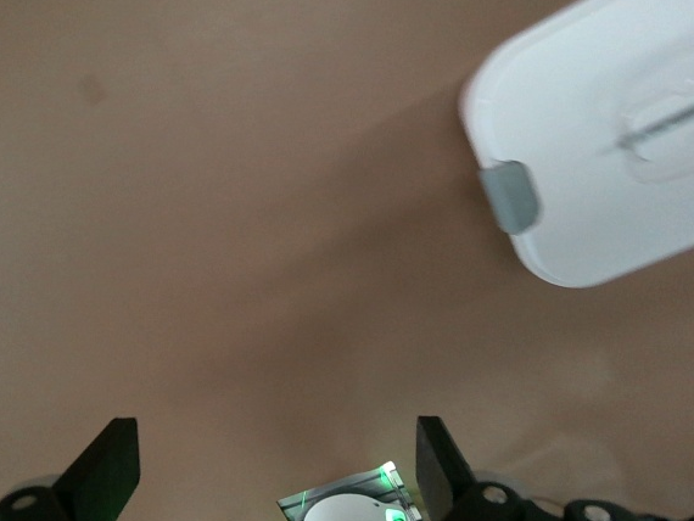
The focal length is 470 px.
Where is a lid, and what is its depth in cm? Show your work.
Location: (578, 110)
Opposite edges: (577, 3), (577, 286)
Size in the image = 286 − 3 = 283 px
Physical size ≈ 24.2 cm
Depth = focal length × physical size ÷ size in the image = 470 × 24.2 ÷ 283 = 40.2 cm
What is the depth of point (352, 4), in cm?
49.2
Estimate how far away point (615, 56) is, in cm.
36.7
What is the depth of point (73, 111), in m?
0.54
